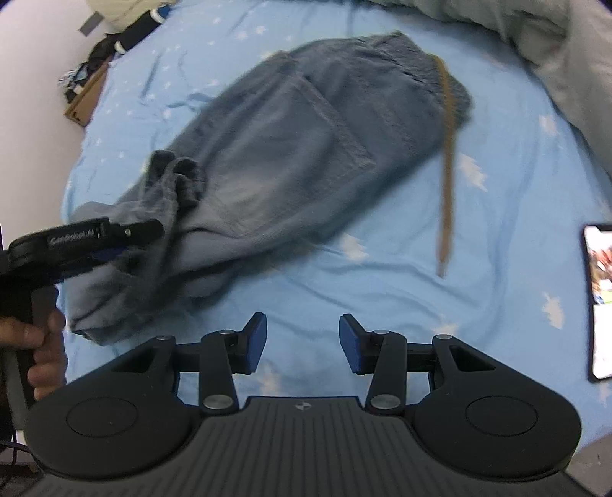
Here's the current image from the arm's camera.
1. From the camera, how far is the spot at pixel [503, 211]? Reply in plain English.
From where the picture was taken, the spot at pixel [503, 211] is about 8.3 inches away.
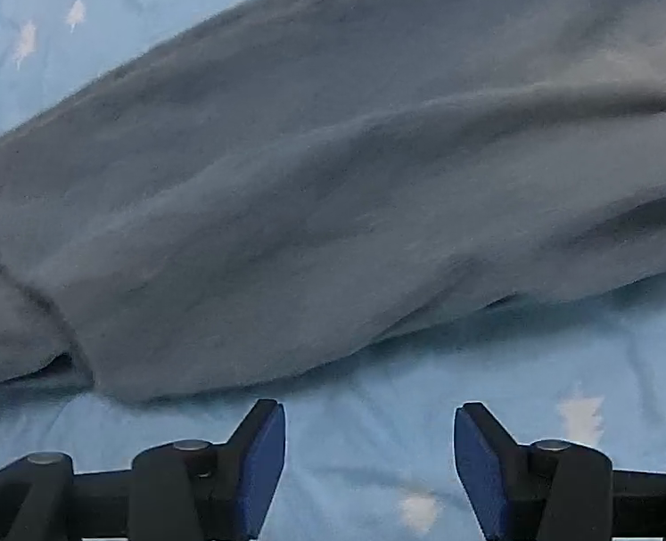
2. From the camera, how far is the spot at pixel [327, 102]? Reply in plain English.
From where the picture was taken, the spot at pixel [327, 102] is about 13.4 inches away.
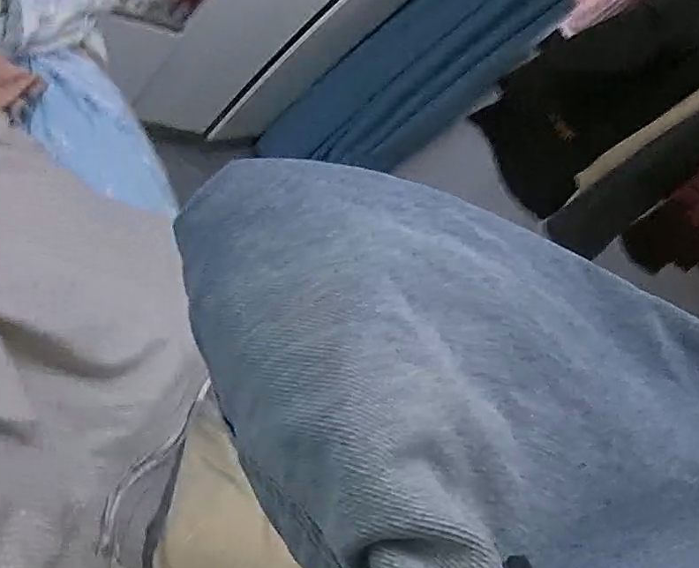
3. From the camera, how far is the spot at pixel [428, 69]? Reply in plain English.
From where the picture was taken, the spot at pixel [428, 69] is about 73.1 inches away.
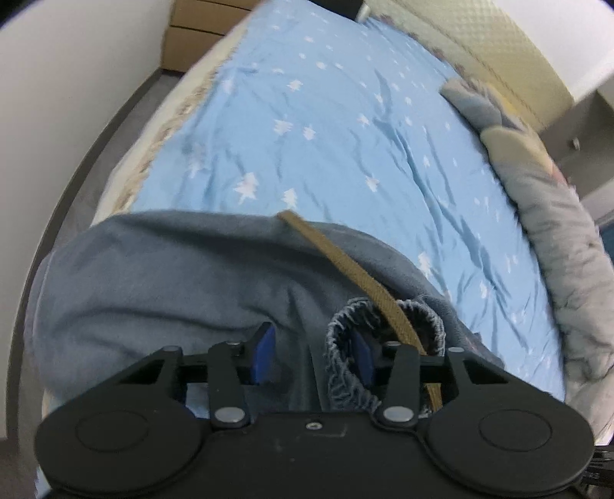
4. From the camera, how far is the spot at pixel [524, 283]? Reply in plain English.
From where the picture was taken, the spot at pixel [524, 283] is about 21.2 inches away.
